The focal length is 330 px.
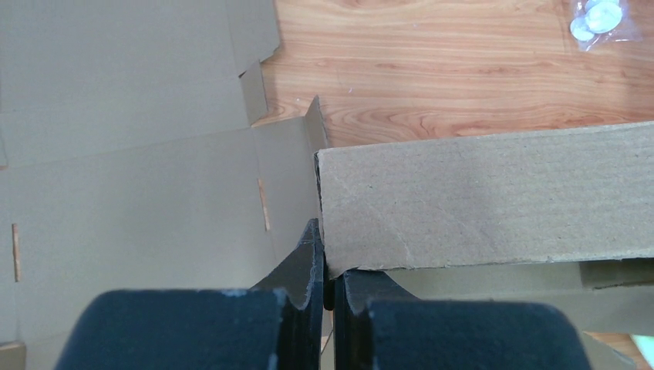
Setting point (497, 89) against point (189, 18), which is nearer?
point (189, 18)

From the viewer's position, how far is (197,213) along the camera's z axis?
0.363m

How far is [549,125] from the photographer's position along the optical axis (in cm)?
42.3

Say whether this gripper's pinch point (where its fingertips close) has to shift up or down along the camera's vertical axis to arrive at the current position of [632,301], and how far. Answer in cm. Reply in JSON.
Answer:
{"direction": "down", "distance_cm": 4.5}

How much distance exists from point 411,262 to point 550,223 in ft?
0.138

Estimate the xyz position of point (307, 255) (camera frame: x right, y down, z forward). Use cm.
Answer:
(-0.8, 2.1, 10.2)

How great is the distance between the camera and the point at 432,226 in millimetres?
95

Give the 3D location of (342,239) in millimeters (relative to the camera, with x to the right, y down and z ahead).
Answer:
(3, 15, 96)

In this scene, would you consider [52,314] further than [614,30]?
No

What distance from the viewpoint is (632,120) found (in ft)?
1.430

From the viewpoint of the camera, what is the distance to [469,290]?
0.612 ft

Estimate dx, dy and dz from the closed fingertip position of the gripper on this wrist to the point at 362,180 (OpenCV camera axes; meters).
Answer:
(0.011, -0.020, -0.043)

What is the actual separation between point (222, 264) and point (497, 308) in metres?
0.358

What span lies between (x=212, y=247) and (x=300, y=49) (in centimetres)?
25.5

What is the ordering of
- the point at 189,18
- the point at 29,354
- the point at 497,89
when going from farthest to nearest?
the point at 497,89 → the point at 189,18 → the point at 29,354

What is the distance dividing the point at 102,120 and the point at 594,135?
0.432 meters

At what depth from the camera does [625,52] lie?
17.74 inches

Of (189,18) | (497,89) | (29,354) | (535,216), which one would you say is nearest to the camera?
(535,216)

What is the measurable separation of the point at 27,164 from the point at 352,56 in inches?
15.02

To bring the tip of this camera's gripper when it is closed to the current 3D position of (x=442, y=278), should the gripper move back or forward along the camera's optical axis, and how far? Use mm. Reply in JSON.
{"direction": "forward", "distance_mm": 37}

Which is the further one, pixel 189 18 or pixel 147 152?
pixel 189 18

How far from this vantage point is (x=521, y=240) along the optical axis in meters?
0.091

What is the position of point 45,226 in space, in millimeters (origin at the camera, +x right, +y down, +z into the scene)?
(-301, 40, 345)

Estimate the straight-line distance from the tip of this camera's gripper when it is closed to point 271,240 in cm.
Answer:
23.0

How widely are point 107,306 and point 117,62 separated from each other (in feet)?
1.442

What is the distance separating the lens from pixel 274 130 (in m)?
0.385

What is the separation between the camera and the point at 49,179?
0.352 meters
